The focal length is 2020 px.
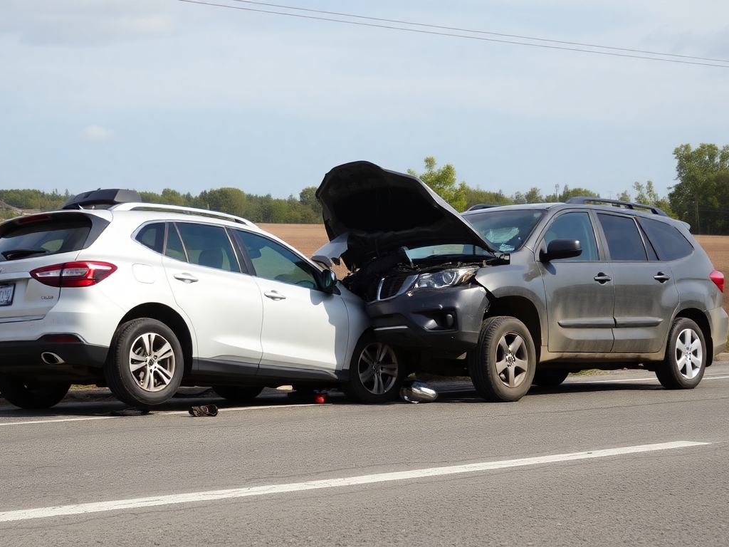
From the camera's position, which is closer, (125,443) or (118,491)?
(118,491)

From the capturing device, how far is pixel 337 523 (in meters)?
9.12

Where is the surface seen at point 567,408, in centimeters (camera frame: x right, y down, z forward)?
(184, 123, 1839)

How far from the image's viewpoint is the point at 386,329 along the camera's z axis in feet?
62.5

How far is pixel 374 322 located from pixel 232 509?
9997 millimetres

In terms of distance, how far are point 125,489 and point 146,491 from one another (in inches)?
6.6

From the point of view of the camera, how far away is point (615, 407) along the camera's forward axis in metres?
18.6

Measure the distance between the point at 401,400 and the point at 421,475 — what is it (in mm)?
8786

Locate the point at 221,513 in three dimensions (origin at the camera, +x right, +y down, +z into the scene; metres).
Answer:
(-0.67, 1.13, 9.46)

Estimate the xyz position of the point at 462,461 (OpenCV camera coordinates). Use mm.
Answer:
(602, 1158, 12407)

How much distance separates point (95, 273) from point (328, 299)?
400 centimetres

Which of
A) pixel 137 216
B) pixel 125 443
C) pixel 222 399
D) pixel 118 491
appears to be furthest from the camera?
pixel 222 399

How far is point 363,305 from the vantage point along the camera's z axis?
20.0 meters

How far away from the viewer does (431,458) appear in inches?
498

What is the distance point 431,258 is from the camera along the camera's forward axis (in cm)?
2040

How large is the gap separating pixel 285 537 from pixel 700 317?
15.0m

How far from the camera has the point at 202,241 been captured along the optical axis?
17675 mm

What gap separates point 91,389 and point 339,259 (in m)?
3.16

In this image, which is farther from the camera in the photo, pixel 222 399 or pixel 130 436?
pixel 222 399

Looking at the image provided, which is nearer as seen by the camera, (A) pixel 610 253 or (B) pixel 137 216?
(B) pixel 137 216

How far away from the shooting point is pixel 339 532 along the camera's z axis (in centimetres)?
880

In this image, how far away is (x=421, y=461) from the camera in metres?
12.4

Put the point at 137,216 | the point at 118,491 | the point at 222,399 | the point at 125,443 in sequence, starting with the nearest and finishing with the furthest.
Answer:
1. the point at 118,491
2. the point at 125,443
3. the point at 137,216
4. the point at 222,399
